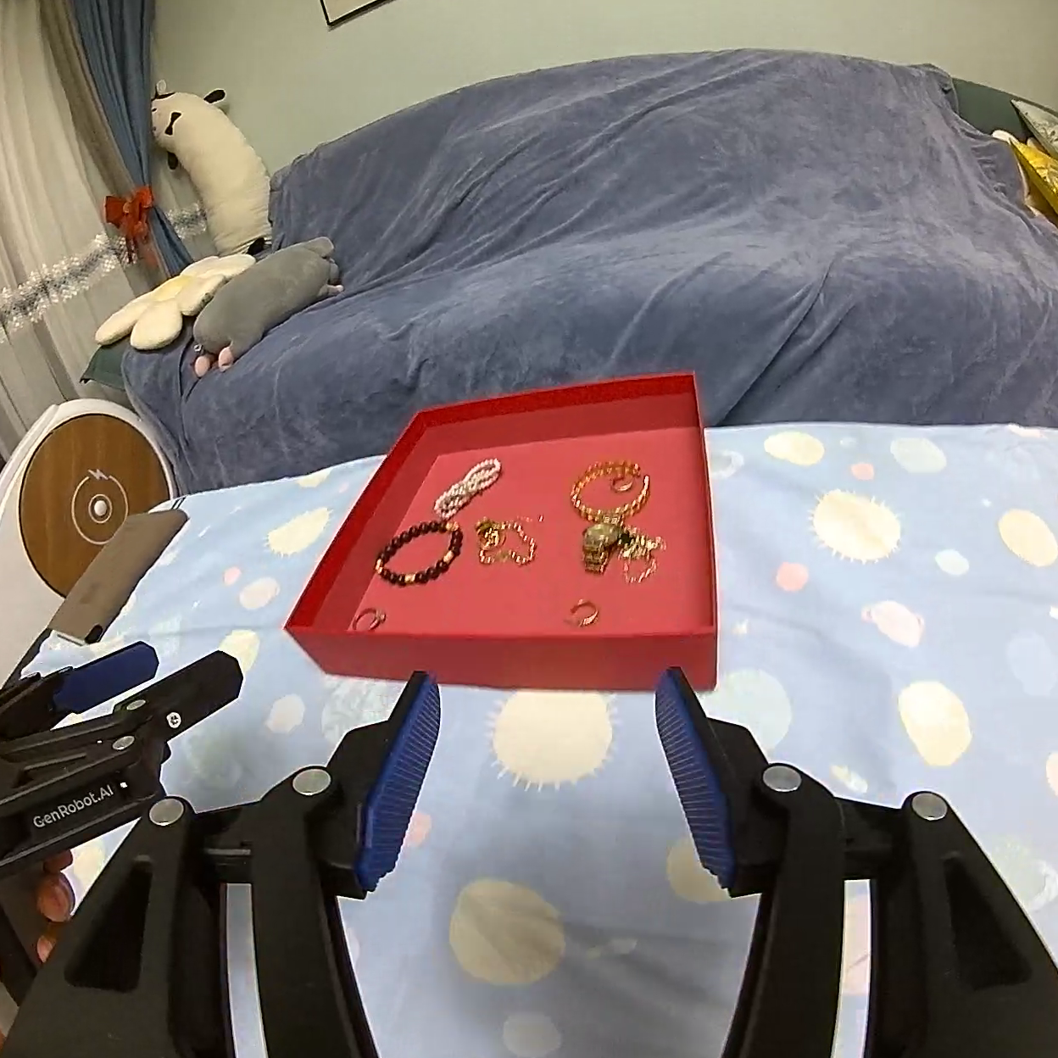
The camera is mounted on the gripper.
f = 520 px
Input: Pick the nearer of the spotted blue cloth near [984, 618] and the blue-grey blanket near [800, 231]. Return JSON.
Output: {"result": "spotted blue cloth"}
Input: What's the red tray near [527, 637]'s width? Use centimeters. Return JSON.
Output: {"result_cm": 24.9}
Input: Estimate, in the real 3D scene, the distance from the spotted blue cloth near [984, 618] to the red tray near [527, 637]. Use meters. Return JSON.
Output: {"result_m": 0.257}
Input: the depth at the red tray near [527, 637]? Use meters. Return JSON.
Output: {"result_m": 0.231}
